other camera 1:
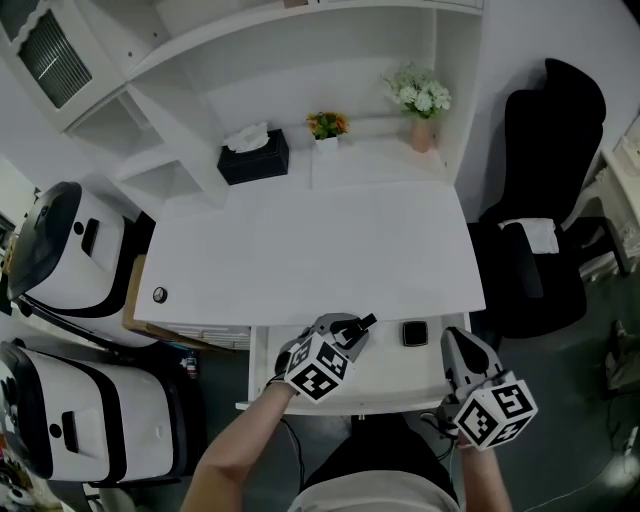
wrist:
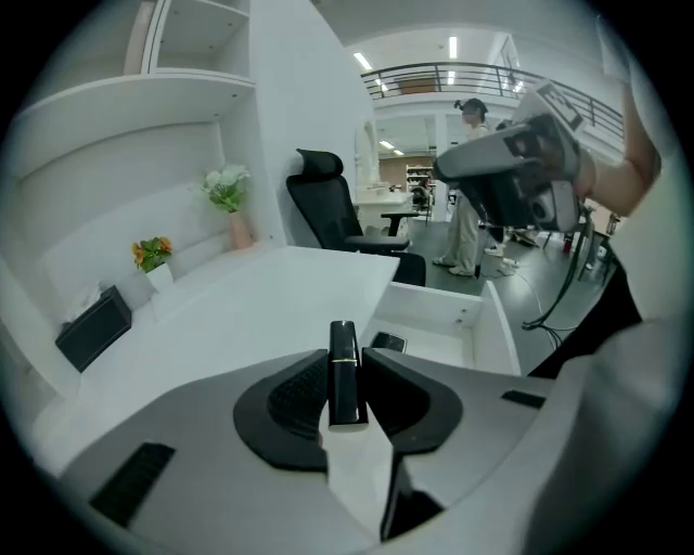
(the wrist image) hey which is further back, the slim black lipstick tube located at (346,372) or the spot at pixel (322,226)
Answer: the spot at pixel (322,226)
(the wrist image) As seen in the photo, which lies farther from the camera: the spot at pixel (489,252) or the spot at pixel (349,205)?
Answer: the spot at pixel (489,252)
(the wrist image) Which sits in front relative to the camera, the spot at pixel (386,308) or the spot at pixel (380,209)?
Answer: the spot at pixel (386,308)
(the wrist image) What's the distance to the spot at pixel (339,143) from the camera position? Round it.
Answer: 106 cm
